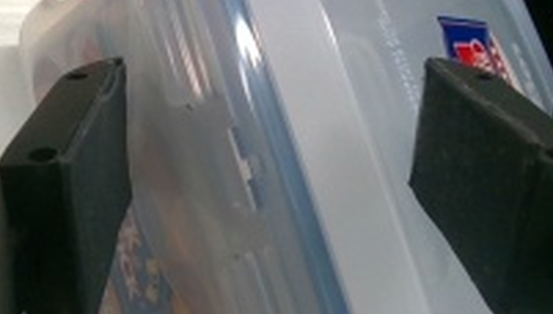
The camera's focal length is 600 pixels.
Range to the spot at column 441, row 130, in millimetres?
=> Approximately 103 millimetres.
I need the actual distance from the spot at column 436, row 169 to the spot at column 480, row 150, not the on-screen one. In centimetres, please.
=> Approximately 1.5 centimetres.
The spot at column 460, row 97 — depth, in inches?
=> Approximately 3.8 inches.
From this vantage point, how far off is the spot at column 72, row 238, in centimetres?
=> Approximately 7.8 centimetres.
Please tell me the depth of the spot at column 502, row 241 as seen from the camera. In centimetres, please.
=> Approximately 8.6 centimetres.
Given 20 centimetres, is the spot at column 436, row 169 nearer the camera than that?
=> Yes.
